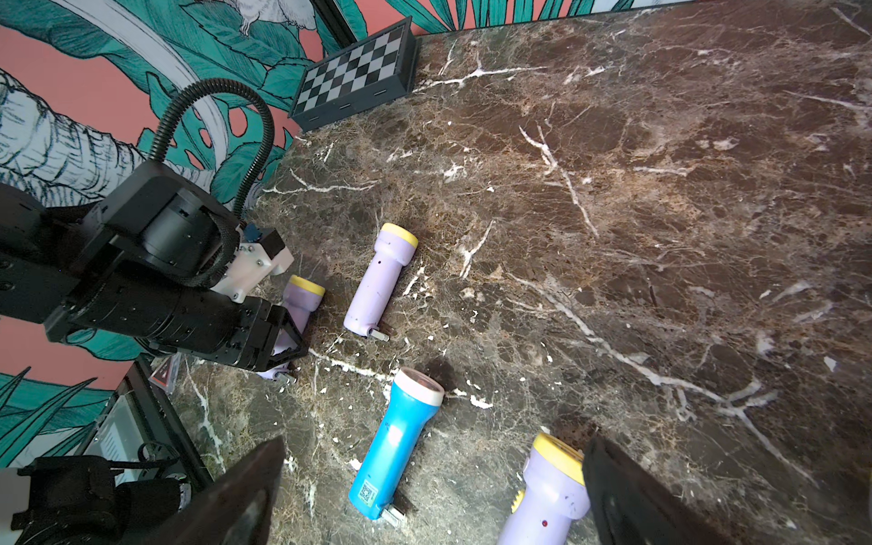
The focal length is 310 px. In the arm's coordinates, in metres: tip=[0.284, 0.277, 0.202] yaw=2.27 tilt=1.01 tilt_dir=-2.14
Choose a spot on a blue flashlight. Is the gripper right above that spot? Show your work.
Blue flashlight: at (392, 453)
Going straight down, the gripper lands at: (525, 454)
Offset right in the image ~ -0.112 m
Offset up in the image ~ -0.001 m
Image right, in the arm's axes = (cos(yaw), sin(yaw)) = (cos(2.27), sin(2.27)) = (-0.644, 0.765)
Image up, in the arm's axes = (-sin(yaw), cos(yaw)) = (-0.765, -0.644)
Move = offset right * image right + offset up * image up = -0.112 * (-0.644, 0.765) + (-0.001) * (-0.765, -0.644) = (0.073, -0.085) m
Target = tip + move = (0.284, 0.277) + (0.073, -0.085) = (0.357, 0.192) m
Length of the move = sqrt(0.073**2 + (-0.085)**2) = 0.112 m
Lined up (within 0.02 m)? 0.112 >= 0.02, so no
